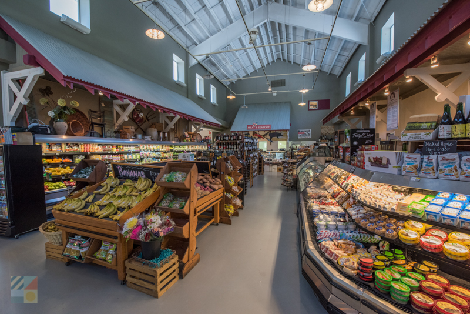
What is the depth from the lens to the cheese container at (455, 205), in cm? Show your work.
Edges: (447, 203), (465, 206)
Real span across the line of sight ≈ 13.7 cm
Span in pixels = √((465 − 447)² + (206 − 203)²) = 18 px
Focal length ≈ 200 px
Distance from the camera = focal length × real span ÷ span in pixels = 200 × 13.7 ÷ 18 = 152.2 cm
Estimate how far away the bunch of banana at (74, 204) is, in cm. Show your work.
Edges: (65, 211), (84, 200)
Real span across the line of sight ≈ 31.5 cm
Span in pixels = √((84 − 65)² + (211 − 200)²) = 22 px
Distance from the camera = focal length × real span ÷ span in pixels = 200 × 31.5 ÷ 22 = 286.4 cm
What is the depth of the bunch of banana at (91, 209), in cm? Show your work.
Edges: (84, 214), (97, 205)
Real span across the line of sight ≈ 21.7 cm
Span in pixels = √((97 − 84)² + (214 − 205)²) = 16 px
Distance from the camera = focal length × real span ÷ span in pixels = 200 × 21.7 ÷ 16 = 271.2 cm
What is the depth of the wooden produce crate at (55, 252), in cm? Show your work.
Edges: (45, 243), (63, 261)
Real span across the line of sight ≈ 39.1 cm
Span in pixels = √((63 − 45)² + (261 − 243)²) = 25 px
Distance from the camera = focal length × real span ÷ span in pixels = 200 × 39.1 ÷ 25 = 312.8 cm
